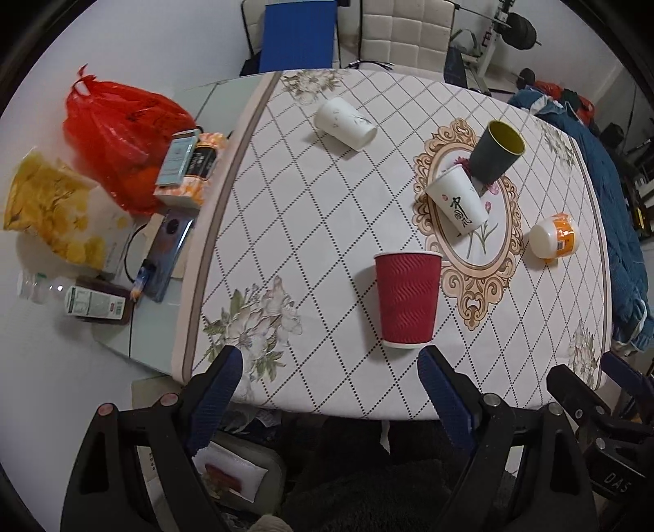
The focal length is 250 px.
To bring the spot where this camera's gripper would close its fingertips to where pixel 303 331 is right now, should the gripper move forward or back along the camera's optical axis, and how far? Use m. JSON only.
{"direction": "forward", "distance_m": 0.199}

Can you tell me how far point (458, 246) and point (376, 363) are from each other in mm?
208

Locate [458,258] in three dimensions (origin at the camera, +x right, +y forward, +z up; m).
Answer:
(0.191, 0.334, 0.028)

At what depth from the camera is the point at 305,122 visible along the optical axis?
39.8 centimetres

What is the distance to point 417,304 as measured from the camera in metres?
0.264

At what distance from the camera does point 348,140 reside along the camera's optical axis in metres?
0.349

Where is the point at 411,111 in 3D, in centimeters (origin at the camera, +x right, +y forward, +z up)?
(16.2, 39.1, 32.5)

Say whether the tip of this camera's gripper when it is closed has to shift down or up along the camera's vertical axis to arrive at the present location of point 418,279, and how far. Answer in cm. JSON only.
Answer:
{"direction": "up", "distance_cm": 3.3}

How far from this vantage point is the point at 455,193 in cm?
29.3

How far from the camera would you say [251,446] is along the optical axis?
0.569m

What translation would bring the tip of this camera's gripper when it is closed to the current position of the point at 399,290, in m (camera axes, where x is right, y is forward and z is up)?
(0.077, 0.137, 0.021)

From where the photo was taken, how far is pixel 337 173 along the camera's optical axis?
14.62 inches

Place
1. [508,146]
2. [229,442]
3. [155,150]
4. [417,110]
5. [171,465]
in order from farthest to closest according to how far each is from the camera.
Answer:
[229,442], [417,110], [155,150], [508,146], [171,465]

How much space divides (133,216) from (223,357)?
46.5cm

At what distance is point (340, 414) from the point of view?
0.304 meters

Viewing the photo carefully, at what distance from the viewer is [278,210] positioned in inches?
14.39

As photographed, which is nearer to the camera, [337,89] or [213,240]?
[213,240]

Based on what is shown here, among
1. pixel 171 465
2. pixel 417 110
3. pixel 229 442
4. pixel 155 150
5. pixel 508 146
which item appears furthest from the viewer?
pixel 229 442

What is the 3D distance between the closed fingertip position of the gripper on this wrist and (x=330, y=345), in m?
0.201

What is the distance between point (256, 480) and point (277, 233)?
2.160 feet

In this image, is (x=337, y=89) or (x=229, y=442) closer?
(x=337, y=89)

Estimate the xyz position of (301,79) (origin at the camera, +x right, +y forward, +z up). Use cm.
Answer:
(-6.2, 42.8, 44.2)

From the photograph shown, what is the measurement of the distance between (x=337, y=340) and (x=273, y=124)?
0.399 m

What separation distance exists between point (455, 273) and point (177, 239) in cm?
44.4

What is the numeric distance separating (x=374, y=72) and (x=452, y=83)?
1.202 m

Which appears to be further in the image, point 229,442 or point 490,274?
point 229,442

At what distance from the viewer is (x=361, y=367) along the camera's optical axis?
315 millimetres
